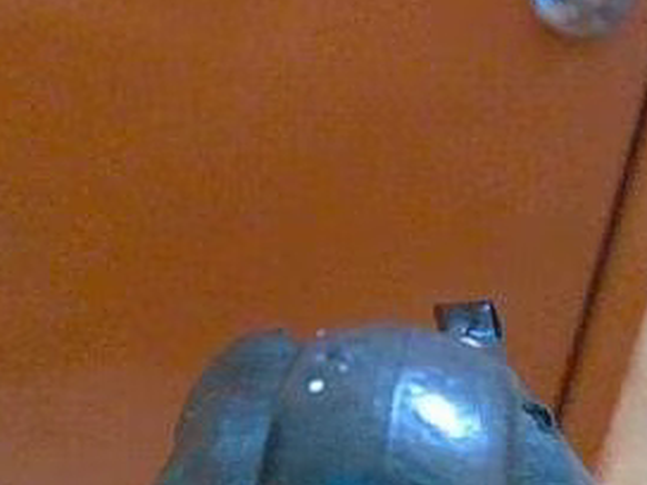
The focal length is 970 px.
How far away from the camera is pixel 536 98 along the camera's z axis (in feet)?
2.001

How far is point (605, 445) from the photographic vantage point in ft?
2.129

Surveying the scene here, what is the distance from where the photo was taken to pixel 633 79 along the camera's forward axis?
580 millimetres

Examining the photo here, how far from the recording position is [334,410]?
61 mm

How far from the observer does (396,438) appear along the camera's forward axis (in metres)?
0.059
